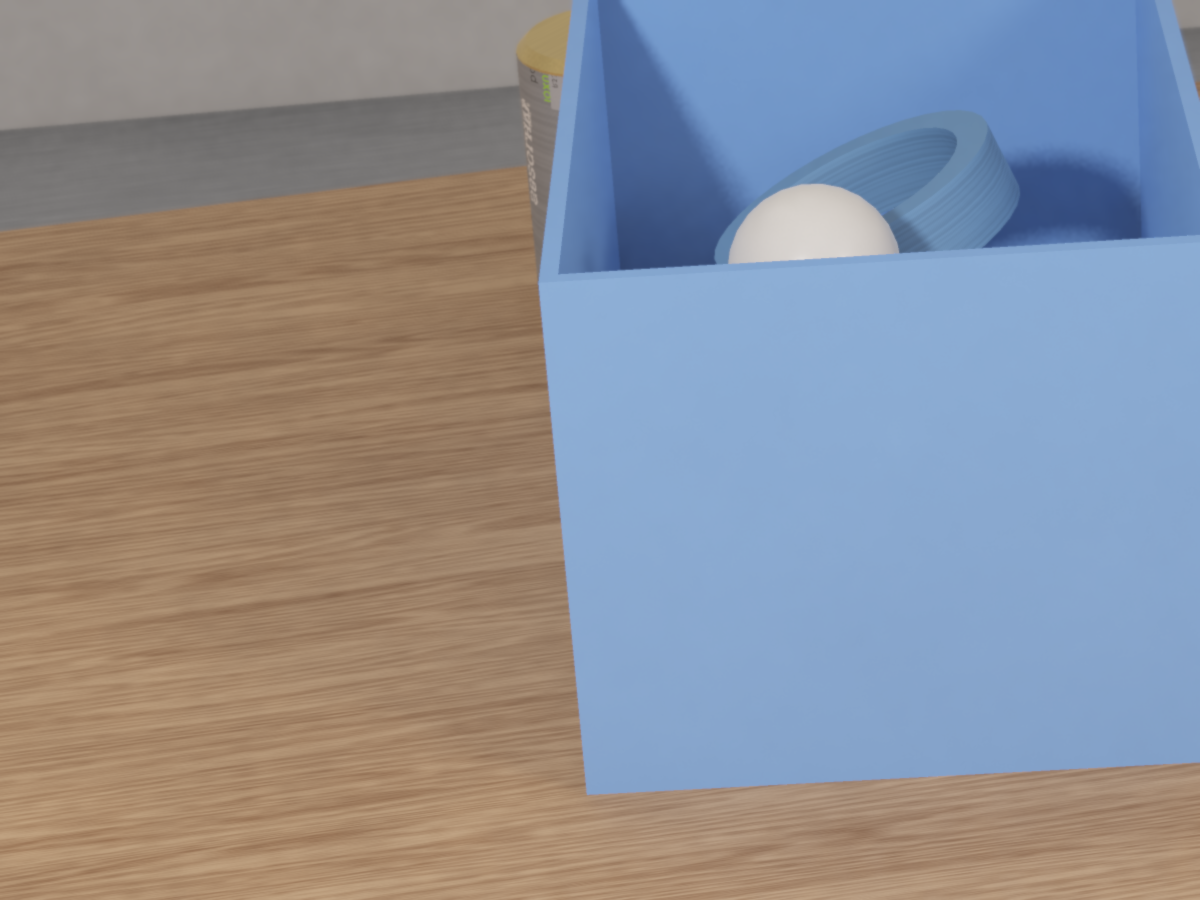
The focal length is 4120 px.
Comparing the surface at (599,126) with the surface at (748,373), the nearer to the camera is the surface at (748,373).
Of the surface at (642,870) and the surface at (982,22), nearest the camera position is the surface at (642,870).
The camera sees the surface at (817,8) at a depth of 1.46 m.
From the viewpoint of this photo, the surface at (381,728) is 1.31 m away.
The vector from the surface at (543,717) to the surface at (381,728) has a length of 0.05 m.
